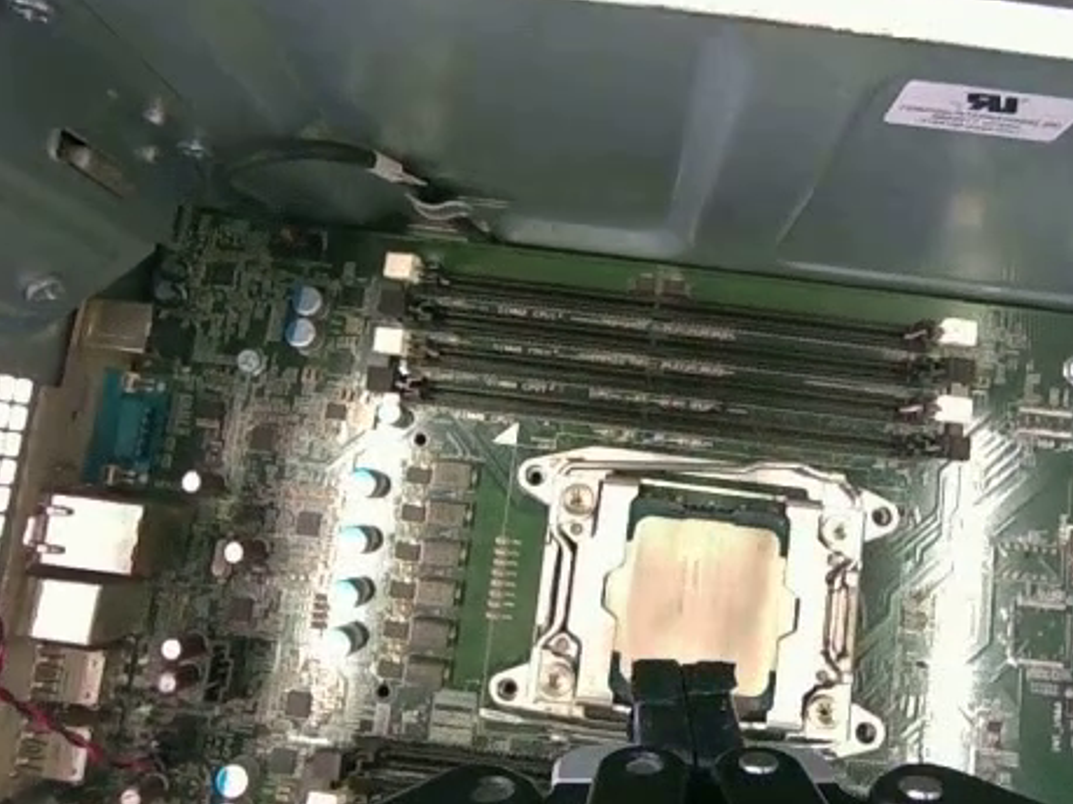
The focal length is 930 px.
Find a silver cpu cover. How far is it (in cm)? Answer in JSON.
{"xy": [686, 559], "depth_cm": 24.0}
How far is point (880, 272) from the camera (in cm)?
25.3
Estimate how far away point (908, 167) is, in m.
0.181
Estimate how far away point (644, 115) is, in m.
0.173
